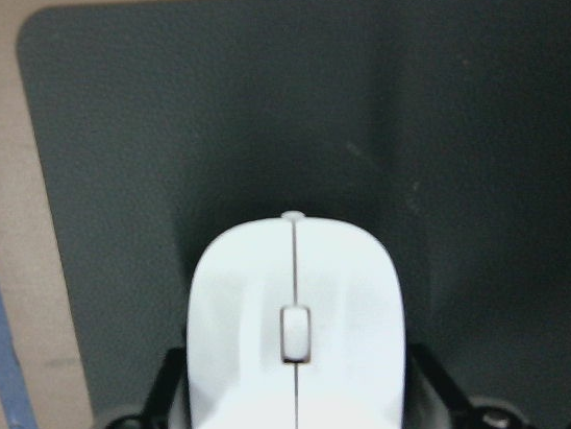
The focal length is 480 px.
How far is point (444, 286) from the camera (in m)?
0.18
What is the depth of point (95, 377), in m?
0.19
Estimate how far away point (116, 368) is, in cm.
18.7
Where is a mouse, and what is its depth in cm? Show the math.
Location: (295, 334)
Endpoints: (187, 327), (403, 327)
Size in pixels = 403 - 187 = 216 px
Actual size: about 6.1 cm
Distance from the camera = focal length * actual size / size in pixels = 480 * 6.1 / 216 = 13.6 cm
